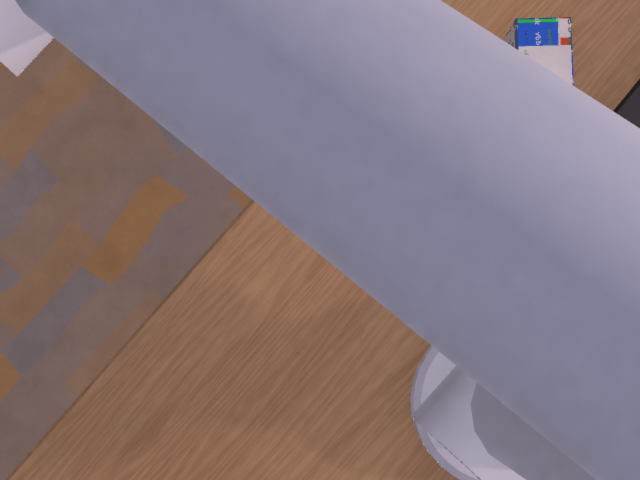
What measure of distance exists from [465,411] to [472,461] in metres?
0.02

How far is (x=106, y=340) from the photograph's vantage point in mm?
1743

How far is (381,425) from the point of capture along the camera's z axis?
0.84m

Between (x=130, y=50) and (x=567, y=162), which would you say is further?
(x=130, y=50)

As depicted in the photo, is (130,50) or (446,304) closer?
(446,304)

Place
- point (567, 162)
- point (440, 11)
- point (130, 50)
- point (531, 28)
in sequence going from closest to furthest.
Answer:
point (567, 162)
point (440, 11)
point (130, 50)
point (531, 28)

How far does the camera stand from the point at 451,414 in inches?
28.11

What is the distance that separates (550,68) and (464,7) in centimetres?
11.2

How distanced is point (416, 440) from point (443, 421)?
0.436 ft

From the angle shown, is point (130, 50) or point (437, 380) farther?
point (437, 380)

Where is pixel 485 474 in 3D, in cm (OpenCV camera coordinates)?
(7.8, 11.0, 70.3)

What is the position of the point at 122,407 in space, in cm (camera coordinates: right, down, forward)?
(-11.2, 9.5, 84.6)

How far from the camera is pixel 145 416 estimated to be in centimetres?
84.6

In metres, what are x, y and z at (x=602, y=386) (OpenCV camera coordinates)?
(0.046, 0.024, 0.242)

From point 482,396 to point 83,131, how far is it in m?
1.15

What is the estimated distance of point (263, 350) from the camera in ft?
2.78

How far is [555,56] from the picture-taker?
768 mm

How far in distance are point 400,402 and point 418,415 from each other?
11.5 cm

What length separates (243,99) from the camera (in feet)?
0.95

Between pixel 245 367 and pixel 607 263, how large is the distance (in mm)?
615

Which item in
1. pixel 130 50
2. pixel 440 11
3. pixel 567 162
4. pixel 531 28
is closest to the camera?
pixel 567 162

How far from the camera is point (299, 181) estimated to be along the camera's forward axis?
282 millimetres

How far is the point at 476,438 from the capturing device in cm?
70.4
